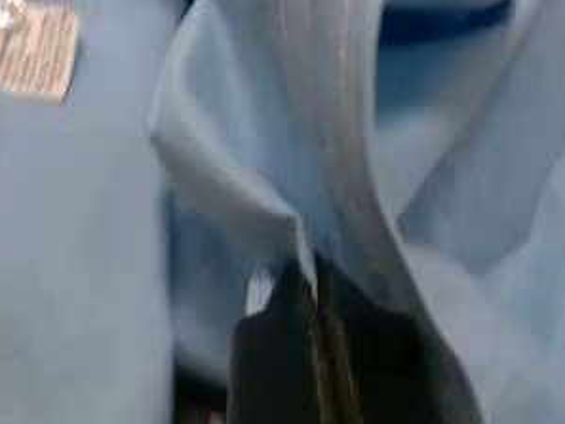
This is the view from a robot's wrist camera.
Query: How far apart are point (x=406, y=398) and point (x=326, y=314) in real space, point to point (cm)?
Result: Close to 2.4 cm.
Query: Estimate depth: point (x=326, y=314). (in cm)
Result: Around 12.6 cm.
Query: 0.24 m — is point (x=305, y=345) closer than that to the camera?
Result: Yes.
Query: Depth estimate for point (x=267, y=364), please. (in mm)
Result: About 114 mm from the camera.
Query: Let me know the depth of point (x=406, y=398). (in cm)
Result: About 10.7 cm.
